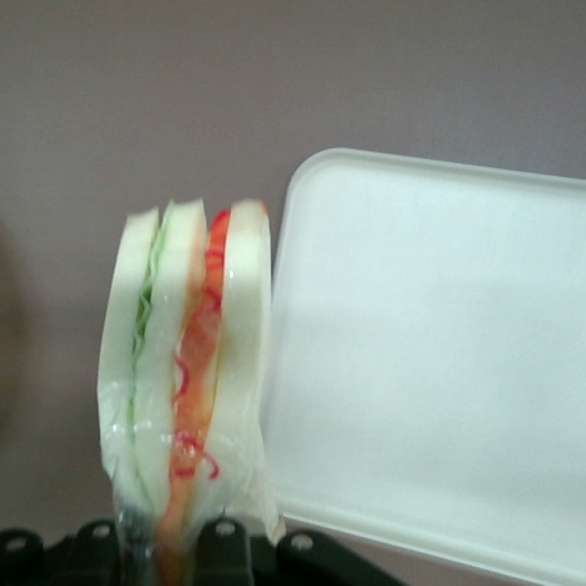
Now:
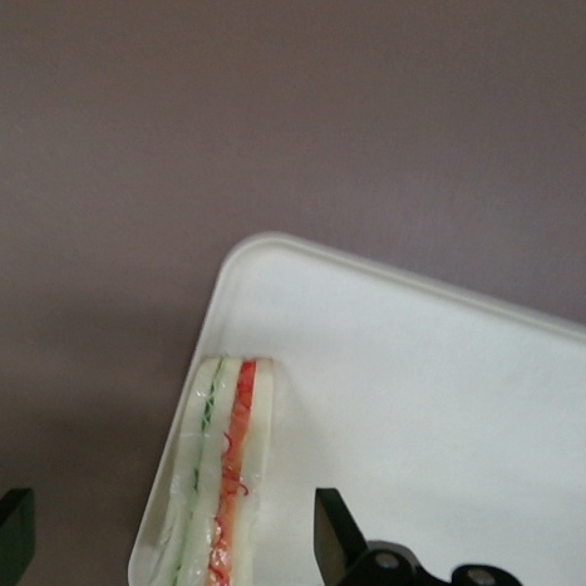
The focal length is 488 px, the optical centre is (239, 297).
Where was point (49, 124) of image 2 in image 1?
[111, 86]
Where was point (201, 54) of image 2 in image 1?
out of view
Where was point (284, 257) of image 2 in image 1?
[344, 171]
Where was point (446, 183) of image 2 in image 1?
[487, 77]
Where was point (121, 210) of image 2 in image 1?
[189, 153]
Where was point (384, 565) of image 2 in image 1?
on the gripper
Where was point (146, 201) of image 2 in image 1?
[210, 141]
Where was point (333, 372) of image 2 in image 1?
[403, 267]
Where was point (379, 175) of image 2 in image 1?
[423, 80]
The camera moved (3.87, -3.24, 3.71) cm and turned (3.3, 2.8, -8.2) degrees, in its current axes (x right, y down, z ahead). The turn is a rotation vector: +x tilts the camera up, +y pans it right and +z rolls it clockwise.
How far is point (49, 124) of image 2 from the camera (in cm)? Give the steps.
Same point in image 1: (111, 86)
Lens distortion: small
Without the rotation = (111, 86) rotated by (-3.3, -2.8, 8.2) degrees = (118, 99)
Shift in x = 118 - 49 = 69 px
Pixels from centre = 118 - 239 = -121 px
Depth = (focal length * move right - pixels from centre * move ahead) / shift = (488 * 3.87 - (-121) * 3.71) / 69 = (1888.56 - (-448.91)) / 69 = 2337.47 / 69 = 33.9 cm
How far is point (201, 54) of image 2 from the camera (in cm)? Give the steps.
Same point in image 1: out of view, so can't triangulate
Depth by eye: about 31.4 cm
